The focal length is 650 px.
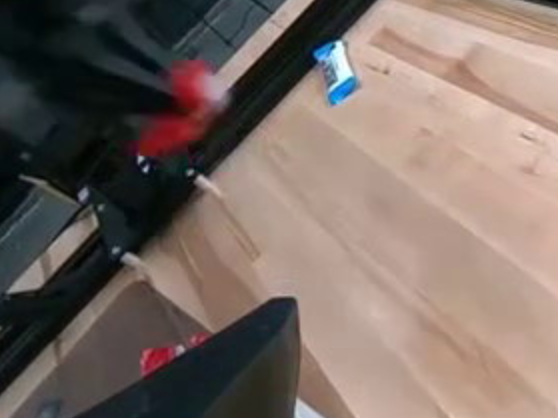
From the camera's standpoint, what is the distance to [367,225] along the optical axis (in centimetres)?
48.9

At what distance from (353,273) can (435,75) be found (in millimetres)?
193

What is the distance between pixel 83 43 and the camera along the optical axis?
381mm

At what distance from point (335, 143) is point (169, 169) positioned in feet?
0.669

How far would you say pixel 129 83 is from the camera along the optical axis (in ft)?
1.293

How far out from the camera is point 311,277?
49.9 centimetres

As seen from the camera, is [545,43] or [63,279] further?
[63,279]

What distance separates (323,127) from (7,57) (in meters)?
0.310

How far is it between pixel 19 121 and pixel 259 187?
28.8 centimetres

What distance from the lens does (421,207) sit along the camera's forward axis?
0.458m

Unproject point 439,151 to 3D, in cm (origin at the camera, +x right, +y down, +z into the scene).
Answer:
(12.2, -4.4, 48.0)

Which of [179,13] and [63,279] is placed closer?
[63,279]

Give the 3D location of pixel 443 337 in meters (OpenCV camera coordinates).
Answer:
(0.099, 0.078, 0.381)

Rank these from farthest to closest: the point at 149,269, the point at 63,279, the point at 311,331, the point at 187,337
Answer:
the point at 63,279 → the point at 149,269 → the point at 187,337 → the point at 311,331

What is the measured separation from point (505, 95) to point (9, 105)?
322 millimetres

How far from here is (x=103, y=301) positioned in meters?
0.700

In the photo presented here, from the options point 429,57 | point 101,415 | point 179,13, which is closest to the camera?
point 101,415

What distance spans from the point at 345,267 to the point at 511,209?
0.442ft

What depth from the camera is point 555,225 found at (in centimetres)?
36.8

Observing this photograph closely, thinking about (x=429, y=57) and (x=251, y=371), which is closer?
(x=251, y=371)

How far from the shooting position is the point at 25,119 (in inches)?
14.46

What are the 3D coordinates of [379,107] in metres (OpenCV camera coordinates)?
(0.090, -0.090, 0.569)

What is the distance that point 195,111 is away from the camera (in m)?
0.414
